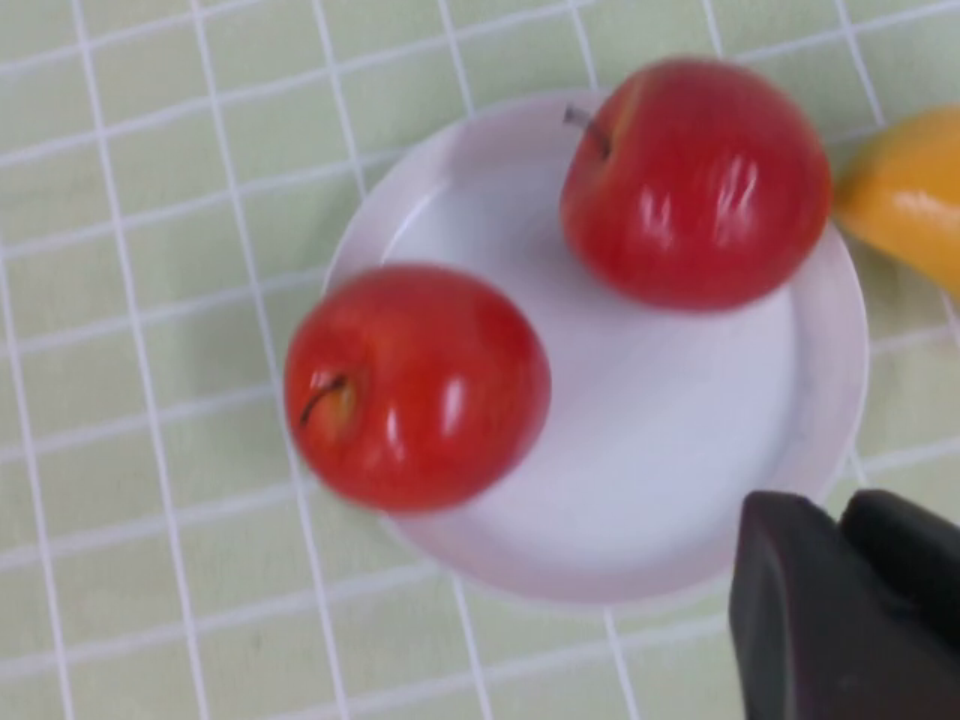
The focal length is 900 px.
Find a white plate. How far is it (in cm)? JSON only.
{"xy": [681, 413], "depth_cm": 32.5}
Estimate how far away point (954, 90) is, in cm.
33.8
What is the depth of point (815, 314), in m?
0.323
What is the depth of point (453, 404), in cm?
25.2
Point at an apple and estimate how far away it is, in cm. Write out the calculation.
Location: (417, 371)
Edge pixels: (317, 472), (511, 302)
Apparent span = sqrt((511 - 317)**2 + (472 - 302)**2) = 258 px
Actual span ~ 7.9 cm
Depth = focal length * actual span / apparent span = 900 * 7.9 / 258 = 27.6 cm
